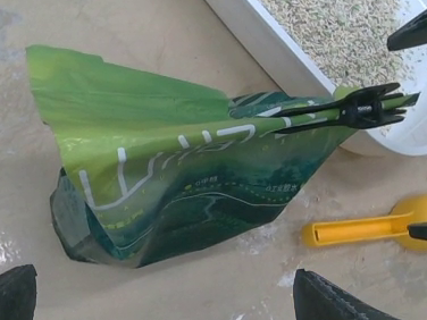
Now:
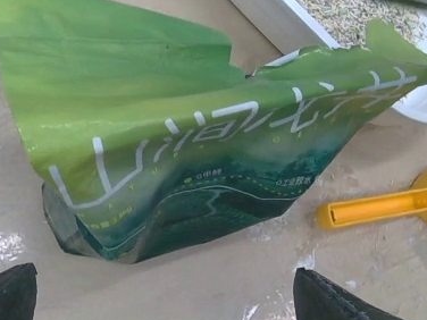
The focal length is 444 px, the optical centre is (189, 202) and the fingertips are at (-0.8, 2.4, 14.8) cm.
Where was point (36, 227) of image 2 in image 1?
[42, 229]
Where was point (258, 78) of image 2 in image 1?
[255, 111]
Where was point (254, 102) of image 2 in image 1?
[252, 125]
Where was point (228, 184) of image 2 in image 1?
[223, 191]
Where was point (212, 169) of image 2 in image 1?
[209, 176]
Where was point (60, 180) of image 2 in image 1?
[87, 183]
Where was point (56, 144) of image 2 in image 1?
[87, 152]
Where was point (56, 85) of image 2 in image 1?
[83, 119]
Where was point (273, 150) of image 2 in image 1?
[262, 157]
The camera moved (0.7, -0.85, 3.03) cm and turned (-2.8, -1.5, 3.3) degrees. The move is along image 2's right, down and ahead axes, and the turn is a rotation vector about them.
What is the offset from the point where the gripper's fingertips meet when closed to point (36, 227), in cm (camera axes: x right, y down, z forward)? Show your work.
Match in image 1: (42, 229)
Lens distortion: small
With the camera's turn undone = (42, 229) rotated by (2.8, 1.5, -3.3) degrees = (56, 215)
Parallax in x = 56 - 36 = 20 px
Pixels from centre = 56 - 189 = -133 px
Depth = (focal length * move right - pixels from centre * move ahead) / parallax = (444 * 0.7 - (-133) * 3.03) / 20 = (310.8 - (-402.99)) / 20 = 713.79 / 20 = 35.7 cm
Right of the camera = (x - centre x) * depth / focal length = (36 - 189) * 35.7 / 444 = -12.3 cm
Down from the camera = (y - centre y) * depth / focal length = (227 - 202) * 35.7 / 444 = 2.0 cm
Offset = (right, down, depth) - fingertips = (-12.3, 2.0, 35.7) - (-0.8, 2.4, 14.8) = (-11.5, -0.4, 20.9) cm
Would closing now pinch that exact spot? no
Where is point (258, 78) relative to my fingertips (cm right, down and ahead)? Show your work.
Match in image 1: (255, 111)
Lens distortion: small
With the camera's turn undone = (255, 111) rotated by (2.8, 1.5, -3.3) degrees = (262, 84)
Parallax in y = 84 - 78 = 6 px, too small to triangulate
Estimated depth: about 21.1 cm
Right of the camera = (x - centre x) * depth / focal length = (258 - 189) * 21.1 / 444 = 3.3 cm
Down from the camera = (y - centre y) * depth / focal length = (78 - 202) * 21.1 / 444 = -5.9 cm
Offset = (right, down, depth) - fingertips = (3.3, -5.9, 21.1) - (-0.8, 2.4, 14.8) = (4.1, -8.3, 6.3) cm
Would closing now pinch that exact spot? no
